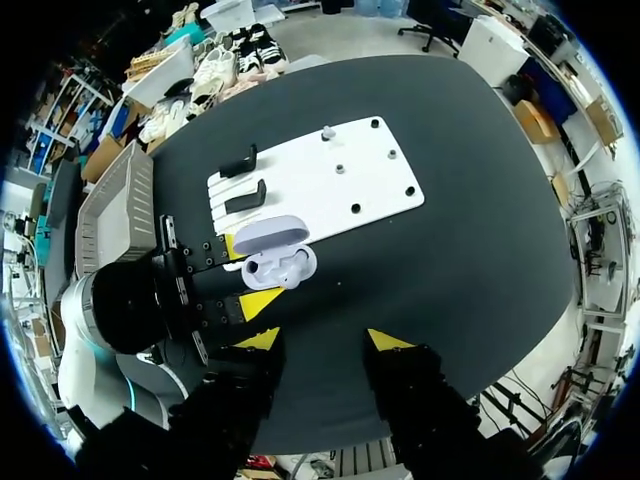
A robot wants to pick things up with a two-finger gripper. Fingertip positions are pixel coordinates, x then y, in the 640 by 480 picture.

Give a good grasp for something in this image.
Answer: [[322, 148], [337, 134]]

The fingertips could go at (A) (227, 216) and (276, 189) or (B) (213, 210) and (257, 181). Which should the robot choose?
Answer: A

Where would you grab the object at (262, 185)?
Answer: [[247, 191], [255, 217]]

